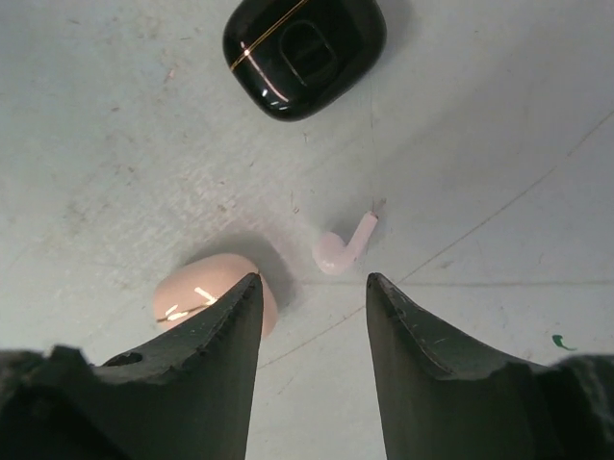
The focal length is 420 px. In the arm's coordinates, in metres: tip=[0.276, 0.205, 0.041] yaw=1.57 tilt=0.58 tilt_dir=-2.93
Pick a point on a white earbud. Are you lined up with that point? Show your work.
White earbud: at (335, 255)
Where the gripper would land: (321, 256)
Error right in the picture ≈ 0.006 m
Error up in the picture ≈ 0.001 m
Picture right, in the arm's axes = (cos(yaw), sin(yaw)) = (cos(1.57), sin(1.57)) = (0.001, 1.000)
Picture up, in the arm's axes = (-sin(yaw), cos(yaw)) = (-1.000, 0.001)
Move = error right × picture right + error up × picture up = 0.006 × (0.001, 1.000) + 0.001 × (-1.000, 0.001) = (-0.001, 0.006) m
Target = tip + move = (0.276, 0.205) + (-0.001, 0.006) = (0.275, 0.211) m
Distance to move = √((-0.001)² + 0.006²) = 0.006 m
Lined up (within 0.02 m)? 0.006 < 0.02, so yes
